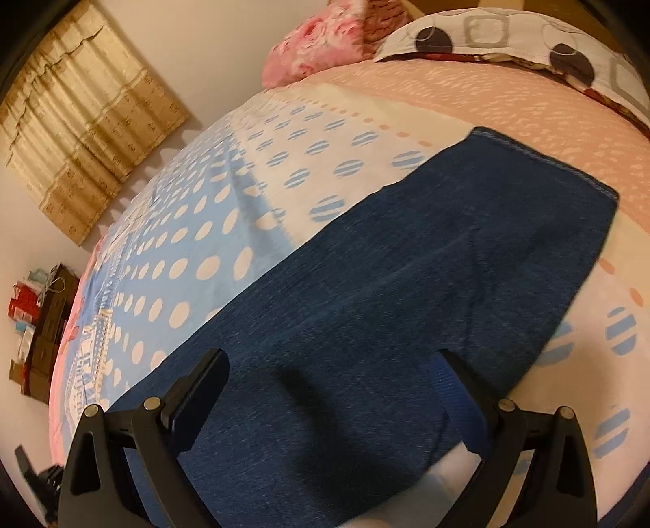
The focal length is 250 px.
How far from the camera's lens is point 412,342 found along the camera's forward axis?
0.377ft

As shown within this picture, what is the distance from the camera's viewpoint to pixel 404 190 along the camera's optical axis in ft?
0.574

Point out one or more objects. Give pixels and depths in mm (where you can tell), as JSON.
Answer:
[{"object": "fluffy pink folded cover", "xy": [320, 48]}, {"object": "bed", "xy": [466, 97], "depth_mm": 214}]

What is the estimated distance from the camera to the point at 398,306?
126mm

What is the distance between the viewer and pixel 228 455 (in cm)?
11.8

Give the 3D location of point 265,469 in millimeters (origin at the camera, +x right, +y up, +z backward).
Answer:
(-35, -106, -107)

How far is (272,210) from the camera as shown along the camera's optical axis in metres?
0.232

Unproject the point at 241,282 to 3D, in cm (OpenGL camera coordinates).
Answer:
(-7.1, -0.2, -19.9)

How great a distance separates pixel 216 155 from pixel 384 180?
42.4 centimetres

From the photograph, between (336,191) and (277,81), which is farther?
(277,81)

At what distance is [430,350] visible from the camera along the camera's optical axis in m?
0.110

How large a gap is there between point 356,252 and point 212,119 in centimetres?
201.4

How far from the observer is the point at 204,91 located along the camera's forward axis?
4.213 ft

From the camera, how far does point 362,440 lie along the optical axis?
100mm

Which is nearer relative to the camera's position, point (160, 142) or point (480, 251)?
point (480, 251)

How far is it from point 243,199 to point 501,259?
0.263 meters

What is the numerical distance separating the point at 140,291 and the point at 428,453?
380 mm

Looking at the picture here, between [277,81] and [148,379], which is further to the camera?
[277,81]
